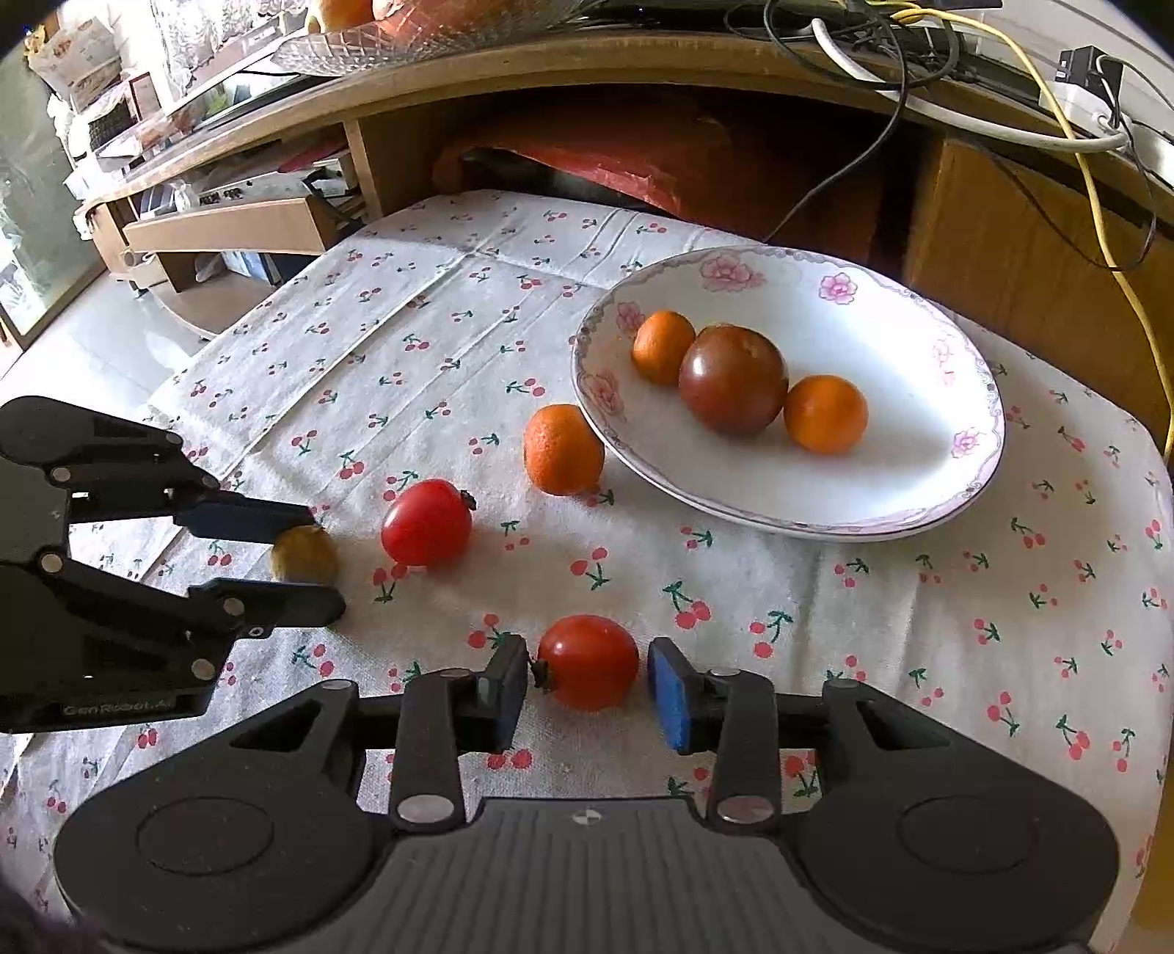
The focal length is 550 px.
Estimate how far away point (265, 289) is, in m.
0.664
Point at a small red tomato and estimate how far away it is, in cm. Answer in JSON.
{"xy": [587, 663], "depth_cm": 14.4}
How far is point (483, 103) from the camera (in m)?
0.382
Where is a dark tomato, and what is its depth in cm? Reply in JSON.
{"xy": [734, 379], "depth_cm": 18.7}
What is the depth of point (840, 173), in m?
0.216
